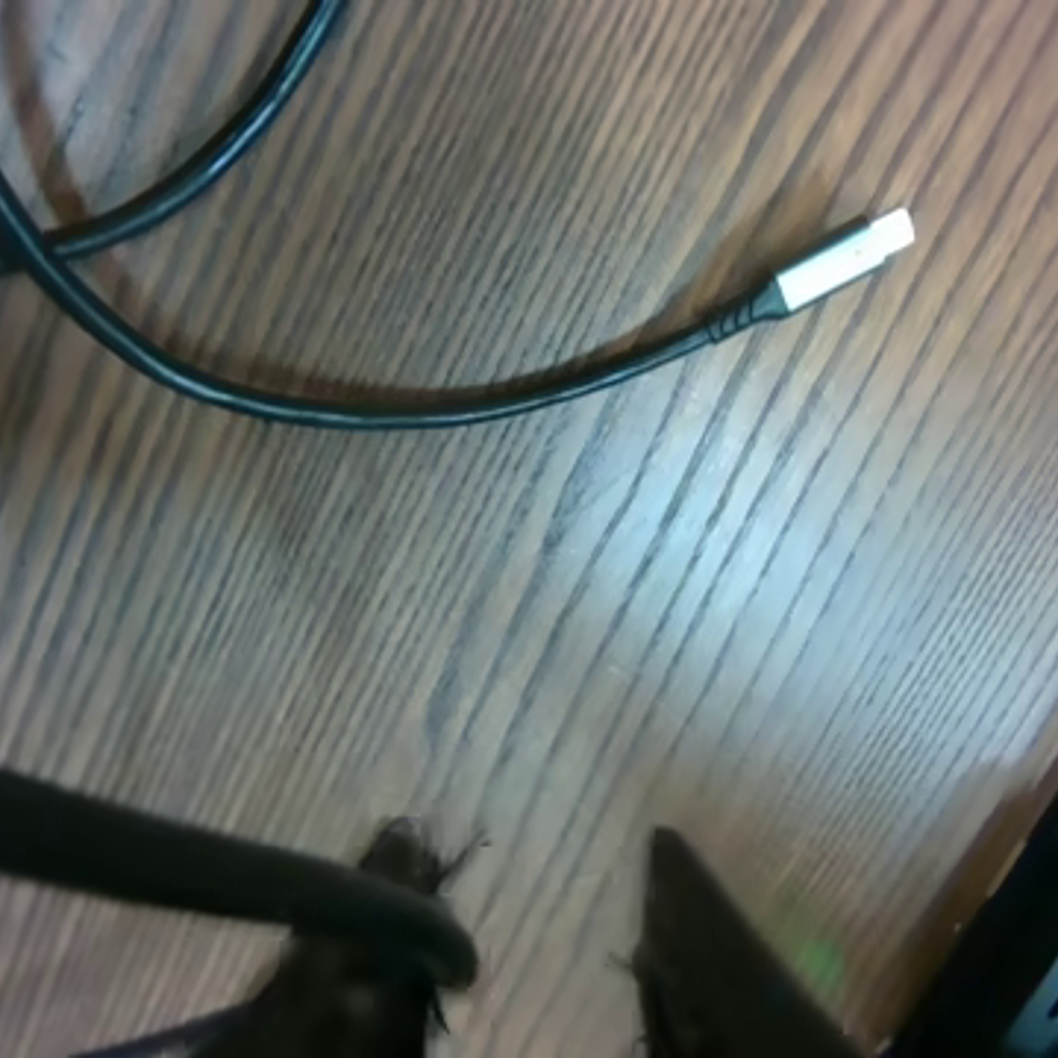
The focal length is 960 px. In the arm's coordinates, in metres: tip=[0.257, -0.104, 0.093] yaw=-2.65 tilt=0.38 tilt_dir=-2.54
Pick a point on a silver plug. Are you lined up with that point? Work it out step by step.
Silver plug: pixel (883, 242)
Going straight down, the gripper lands at: (357, 519)
Error right in the image: about 0.103 m
Error up in the image: about 0.049 m
Image right, in the arm's axes = (cos(yaw), sin(yaw)) = (cos(-2.65), sin(-2.65)) = (-0.882, -0.472)
Image up, in the arm's axes = (-sin(yaw), cos(yaw)) = (0.472, -0.882)
Move = error right * image right + error up * image up = 0.103 * (-0.882, -0.472) + 0.049 * (0.472, -0.882) = (-0.068, -0.092) m
New position = tip + move = (0.257, -0.104) + (-0.068, -0.092) = (0.189, -0.196) m
Distance to move = sqrt((-0.068)^2 + (-0.092)^2) = 0.114 m
Lined up (within 0.02 m)? 0.114 >= 0.02, so no
